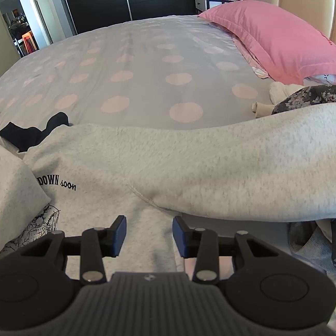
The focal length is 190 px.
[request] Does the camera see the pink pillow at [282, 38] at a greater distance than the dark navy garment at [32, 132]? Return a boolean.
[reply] True
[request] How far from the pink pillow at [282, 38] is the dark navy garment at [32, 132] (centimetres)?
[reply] 81 cm
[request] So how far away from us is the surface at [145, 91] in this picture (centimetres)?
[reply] 47 cm
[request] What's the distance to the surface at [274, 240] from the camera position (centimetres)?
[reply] 24 cm
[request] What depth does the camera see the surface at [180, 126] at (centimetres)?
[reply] 38 cm
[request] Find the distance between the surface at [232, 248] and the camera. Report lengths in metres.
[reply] 0.09 m
